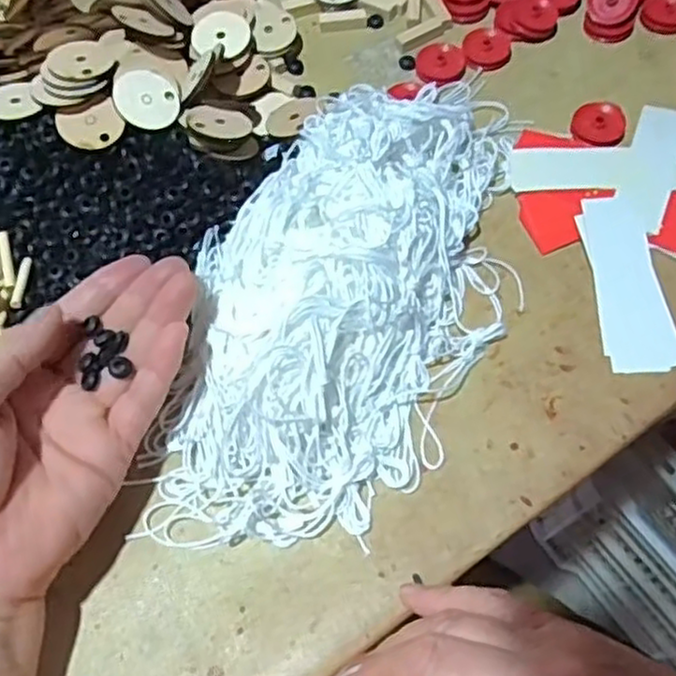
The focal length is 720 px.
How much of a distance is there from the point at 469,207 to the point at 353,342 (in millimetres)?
105

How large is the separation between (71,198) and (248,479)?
0.600 ft

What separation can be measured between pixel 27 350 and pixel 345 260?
0.138 m

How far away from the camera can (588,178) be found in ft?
1.253

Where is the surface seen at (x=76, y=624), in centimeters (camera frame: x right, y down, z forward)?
(-11.2, 12.2, 30.8)

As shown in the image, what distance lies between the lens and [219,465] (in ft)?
1.069

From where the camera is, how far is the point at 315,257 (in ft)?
1.071

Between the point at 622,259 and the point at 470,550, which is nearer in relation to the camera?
the point at 470,550

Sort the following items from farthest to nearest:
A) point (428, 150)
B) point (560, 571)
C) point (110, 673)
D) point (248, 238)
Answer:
point (560, 571) > point (428, 150) > point (248, 238) > point (110, 673)

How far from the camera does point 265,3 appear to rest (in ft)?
1.486

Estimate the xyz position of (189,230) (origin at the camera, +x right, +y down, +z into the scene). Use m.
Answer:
(-0.077, -0.056, 0.375)

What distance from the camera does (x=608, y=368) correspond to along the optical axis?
34.1 cm

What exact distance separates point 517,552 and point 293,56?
2.678 feet

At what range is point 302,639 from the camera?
0.298 m

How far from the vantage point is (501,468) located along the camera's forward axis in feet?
1.068

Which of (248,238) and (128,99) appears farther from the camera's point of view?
(128,99)

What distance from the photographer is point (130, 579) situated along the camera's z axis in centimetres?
31.5

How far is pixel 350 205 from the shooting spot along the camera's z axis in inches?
13.11

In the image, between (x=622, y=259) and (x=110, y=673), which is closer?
(x=110, y=673)

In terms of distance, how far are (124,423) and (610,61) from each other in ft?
1.110

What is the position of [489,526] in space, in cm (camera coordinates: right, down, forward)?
(6.6, 8.2, 31.3)

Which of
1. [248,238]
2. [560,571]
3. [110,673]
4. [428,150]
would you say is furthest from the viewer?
[560,571]

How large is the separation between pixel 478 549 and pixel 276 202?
18.2cm
